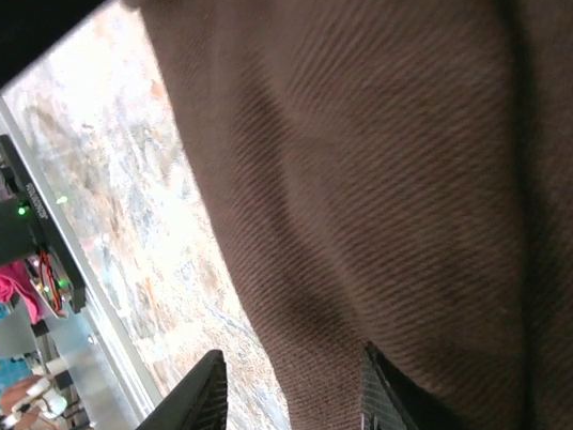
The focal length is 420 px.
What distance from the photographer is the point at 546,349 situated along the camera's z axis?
7.5 centimetres

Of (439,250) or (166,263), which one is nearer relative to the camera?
(439,250)

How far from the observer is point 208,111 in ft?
0.404

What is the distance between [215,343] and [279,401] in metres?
0.045

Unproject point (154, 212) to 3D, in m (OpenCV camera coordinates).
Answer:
(-0.061, -0.001, 0.194)

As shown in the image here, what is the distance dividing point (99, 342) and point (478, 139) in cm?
42.7

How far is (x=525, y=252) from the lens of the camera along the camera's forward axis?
70 mm

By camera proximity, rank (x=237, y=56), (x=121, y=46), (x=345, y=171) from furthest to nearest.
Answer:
(x=121, y=46)
(x=237, y=56)
(x=345, y=171)

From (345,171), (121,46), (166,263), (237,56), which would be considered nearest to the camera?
(345,171)

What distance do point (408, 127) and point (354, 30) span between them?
20 mm

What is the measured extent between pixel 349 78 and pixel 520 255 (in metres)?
0.043

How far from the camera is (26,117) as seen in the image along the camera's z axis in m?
0.345

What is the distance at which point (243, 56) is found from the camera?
103mm

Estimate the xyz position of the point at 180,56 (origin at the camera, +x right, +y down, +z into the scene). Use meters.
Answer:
(-0.033, -0.049, 0.130)

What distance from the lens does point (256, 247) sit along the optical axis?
0.376 feet

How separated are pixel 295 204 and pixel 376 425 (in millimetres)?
50

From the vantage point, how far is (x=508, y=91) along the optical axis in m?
0.065

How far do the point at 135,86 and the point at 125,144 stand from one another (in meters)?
0.037

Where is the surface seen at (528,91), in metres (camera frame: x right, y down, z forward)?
(0.038, -0.019, 0.066)

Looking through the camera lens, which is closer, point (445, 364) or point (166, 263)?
point (445, 364)

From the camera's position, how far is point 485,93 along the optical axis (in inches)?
2.58

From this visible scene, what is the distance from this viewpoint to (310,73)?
0.084 meters

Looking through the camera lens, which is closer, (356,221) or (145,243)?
(356,221)
